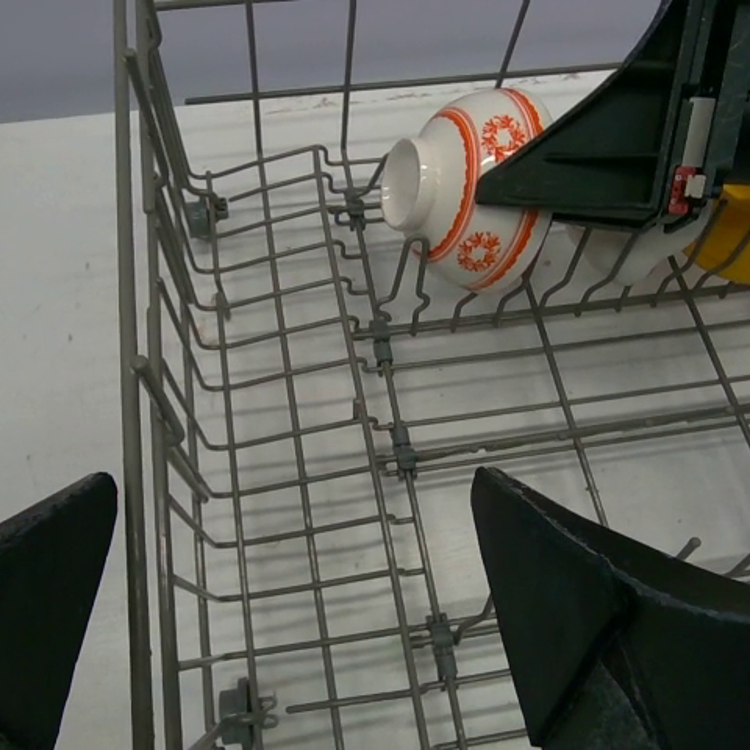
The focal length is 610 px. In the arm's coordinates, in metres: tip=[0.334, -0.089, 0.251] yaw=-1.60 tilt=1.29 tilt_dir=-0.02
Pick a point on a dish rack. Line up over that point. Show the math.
Dish rack: at (316, 394)
Going straight down, the gripper lands at: (311, 590)
Error right in the picture: about 0.001 m
Error up in the picture: about 0.123 m
Picture right, in the arm's axes = (cos(yaw), sin(yaw)) = (cos(-1.60), sin(-1.60)) = (-0.029, -1.000)
Picture up, in the arm's axes = (-sin(yaw), cos(yaw)) = (1.000, -0.029)
Move = error right * picture right + error up * picture up = 0.001 * (-0.029, -1.000) + 0.123 * (1.000, -0.029) = (0.123, -0.005) m
New position = tip + move = (0.334, -0.089) + (0.123, -0.005) = (0.457, -0.094) m
Distance to move = sqrt(0.123^2 + (-0.005)^2) = 0.123 m
Lined up before the move (within 0.02 m)? 0.123 >= 0.02, so no
